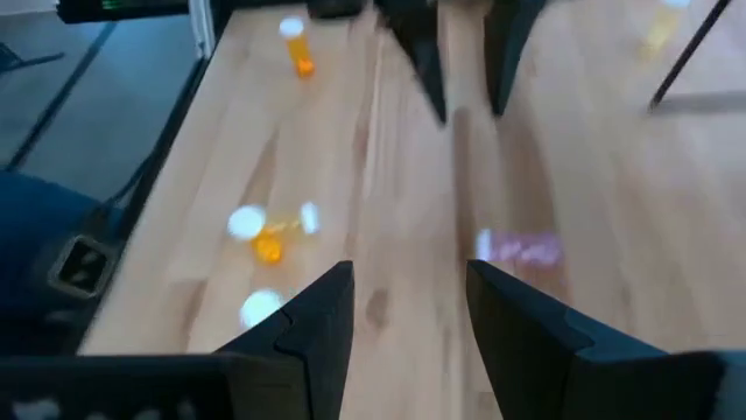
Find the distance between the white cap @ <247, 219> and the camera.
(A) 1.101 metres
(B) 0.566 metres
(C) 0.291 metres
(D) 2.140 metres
C
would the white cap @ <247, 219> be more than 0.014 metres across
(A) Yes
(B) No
A
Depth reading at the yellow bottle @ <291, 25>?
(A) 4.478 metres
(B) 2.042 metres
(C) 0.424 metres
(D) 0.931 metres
C
